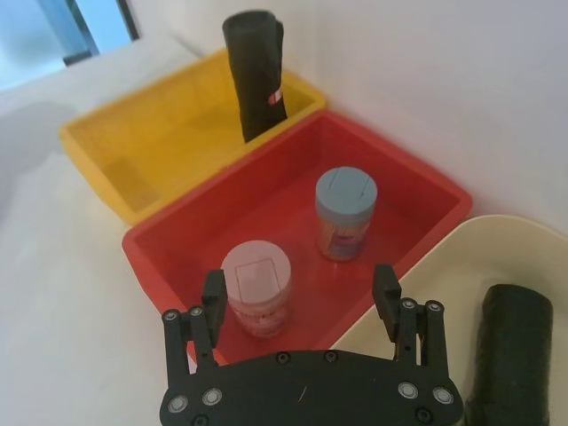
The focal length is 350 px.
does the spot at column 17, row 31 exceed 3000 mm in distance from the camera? No
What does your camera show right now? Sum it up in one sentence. I see my black gripper over a red bin holding two lidded containers, one with a pink lid and one with a blue-grey lid, next to a yellow bin and a cream bin that each hold a dark, roughly cylindrical object.
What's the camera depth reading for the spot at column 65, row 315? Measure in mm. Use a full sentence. The spot at column 65, row 315 lies at roughly 317 mm from the camera.
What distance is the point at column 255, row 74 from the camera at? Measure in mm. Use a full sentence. The depth of the point at column 255, row 74 is 312 mm.
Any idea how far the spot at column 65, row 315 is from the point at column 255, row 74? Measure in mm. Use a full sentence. From the spot at column 65, row 315 to the point at column 255, row 74 it is 280 mm.
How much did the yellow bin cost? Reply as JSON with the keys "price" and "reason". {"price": null, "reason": "I can't tell what the yellow bin cost from the image, as no price is visible."}
